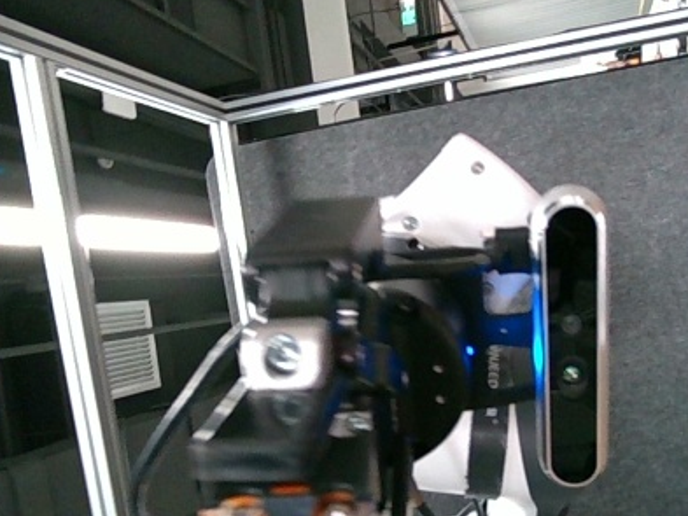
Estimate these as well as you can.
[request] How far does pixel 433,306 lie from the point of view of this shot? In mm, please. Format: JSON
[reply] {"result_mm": 268}
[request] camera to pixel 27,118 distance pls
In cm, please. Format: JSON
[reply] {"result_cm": 100.7}
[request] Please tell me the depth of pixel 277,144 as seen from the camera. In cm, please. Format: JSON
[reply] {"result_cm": 159.2}
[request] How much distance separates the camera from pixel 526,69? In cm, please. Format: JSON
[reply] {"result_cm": 131.6}
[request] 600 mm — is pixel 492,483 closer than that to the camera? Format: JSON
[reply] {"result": true}
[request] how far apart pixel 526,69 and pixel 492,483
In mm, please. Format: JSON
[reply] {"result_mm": 1090}
